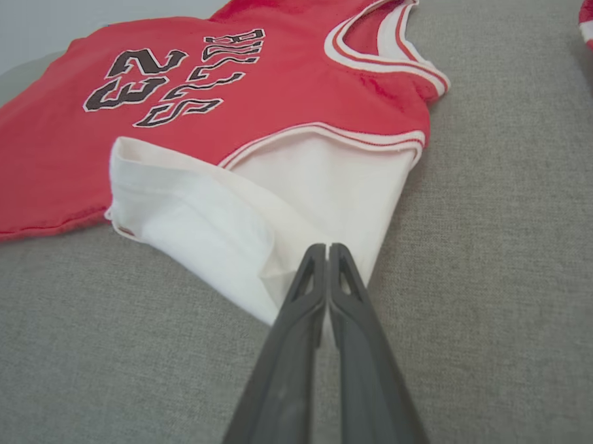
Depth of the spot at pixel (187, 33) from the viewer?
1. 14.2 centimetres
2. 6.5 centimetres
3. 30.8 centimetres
3
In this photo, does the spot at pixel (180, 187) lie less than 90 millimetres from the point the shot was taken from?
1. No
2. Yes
1
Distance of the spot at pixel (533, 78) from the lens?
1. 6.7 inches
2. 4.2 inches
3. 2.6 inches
1
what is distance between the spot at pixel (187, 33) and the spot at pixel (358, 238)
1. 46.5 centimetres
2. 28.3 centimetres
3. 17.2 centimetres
2
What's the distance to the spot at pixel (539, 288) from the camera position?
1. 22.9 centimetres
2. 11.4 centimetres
2
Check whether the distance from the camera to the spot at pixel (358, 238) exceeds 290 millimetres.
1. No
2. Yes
1
